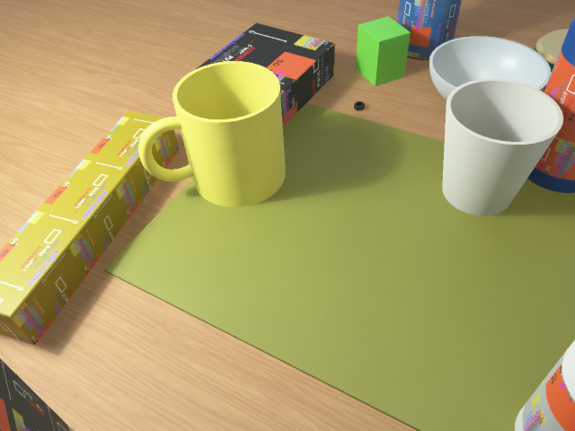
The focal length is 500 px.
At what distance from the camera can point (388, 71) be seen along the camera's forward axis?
0.530 m

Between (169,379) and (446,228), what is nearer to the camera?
(169,379)

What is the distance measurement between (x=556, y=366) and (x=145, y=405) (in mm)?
235

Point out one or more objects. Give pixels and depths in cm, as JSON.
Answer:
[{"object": "block", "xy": [382, 50], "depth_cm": 50.8}, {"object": "mug", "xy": [225, 146], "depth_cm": 37.3}, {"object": "cup", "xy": [489, 162], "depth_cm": 35.1}, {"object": "bowl", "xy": [486, 63], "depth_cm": 52.8}]

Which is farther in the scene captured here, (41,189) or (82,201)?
(41,189)

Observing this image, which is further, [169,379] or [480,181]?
[480,181]

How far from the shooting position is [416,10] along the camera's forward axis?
52.8 cm

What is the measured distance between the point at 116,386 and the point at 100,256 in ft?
0.369

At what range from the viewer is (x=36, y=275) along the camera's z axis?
337mm

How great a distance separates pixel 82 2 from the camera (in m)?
0.714

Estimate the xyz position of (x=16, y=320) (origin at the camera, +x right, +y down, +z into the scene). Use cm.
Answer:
(-17.5, 6.7, 32.1)

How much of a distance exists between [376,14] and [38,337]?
0.542m

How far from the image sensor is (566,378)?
227 mm

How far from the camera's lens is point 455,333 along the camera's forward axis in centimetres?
33.2

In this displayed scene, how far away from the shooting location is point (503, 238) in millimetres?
385

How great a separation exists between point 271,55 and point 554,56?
0.929ft

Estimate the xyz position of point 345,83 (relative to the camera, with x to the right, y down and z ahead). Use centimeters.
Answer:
(6.3, -14.3, 54.3)

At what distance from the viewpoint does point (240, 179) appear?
398 mm
